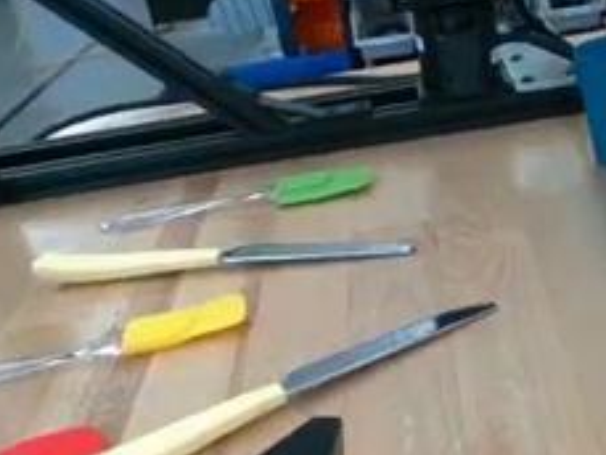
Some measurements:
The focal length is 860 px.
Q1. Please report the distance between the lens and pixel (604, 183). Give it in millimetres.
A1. 476 millimetres

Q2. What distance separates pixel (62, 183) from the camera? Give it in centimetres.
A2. 63.5 centimetres

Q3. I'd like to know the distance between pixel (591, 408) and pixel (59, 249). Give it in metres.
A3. 0.355 metres

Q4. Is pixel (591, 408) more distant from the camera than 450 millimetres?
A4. no

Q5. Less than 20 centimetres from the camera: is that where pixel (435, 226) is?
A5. no

